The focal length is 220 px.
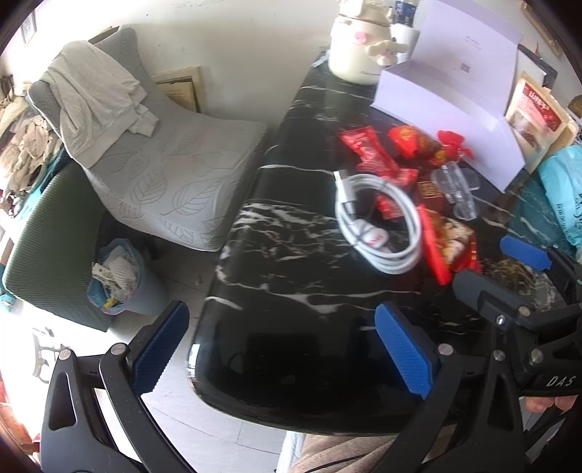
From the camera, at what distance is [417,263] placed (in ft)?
0.46

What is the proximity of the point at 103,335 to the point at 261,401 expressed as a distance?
1083mm

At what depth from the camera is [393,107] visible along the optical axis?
232mm

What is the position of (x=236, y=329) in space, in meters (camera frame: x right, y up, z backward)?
(-0.028, -0.056, -0.121)

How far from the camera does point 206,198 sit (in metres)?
0.53

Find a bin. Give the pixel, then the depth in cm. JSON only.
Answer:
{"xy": [116, 280], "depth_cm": 56.5}

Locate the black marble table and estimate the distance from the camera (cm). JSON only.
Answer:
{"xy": [284, 262], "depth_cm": 14.3}

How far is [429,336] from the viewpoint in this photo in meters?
0.11

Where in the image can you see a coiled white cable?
[378, 226]

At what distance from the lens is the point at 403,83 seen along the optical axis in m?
0.20

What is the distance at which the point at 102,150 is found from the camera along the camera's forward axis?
1.454 ft

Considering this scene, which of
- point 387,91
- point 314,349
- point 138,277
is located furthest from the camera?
point 138,277

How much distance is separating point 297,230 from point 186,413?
3.006 ft

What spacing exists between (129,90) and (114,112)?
0.312 ft

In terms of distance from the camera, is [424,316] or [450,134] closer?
[424,316]

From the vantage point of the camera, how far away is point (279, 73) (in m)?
0.59

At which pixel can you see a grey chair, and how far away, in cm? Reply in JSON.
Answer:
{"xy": [153, 156], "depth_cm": 56.8}

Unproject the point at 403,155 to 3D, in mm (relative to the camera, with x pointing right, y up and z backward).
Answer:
(113, 74, -182)

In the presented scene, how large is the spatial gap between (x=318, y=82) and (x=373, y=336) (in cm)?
34.4

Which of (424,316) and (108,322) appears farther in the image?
(108,322)

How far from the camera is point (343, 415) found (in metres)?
0.09

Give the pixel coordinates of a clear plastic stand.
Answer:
[458,189]

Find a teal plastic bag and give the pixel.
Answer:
[564, 197]
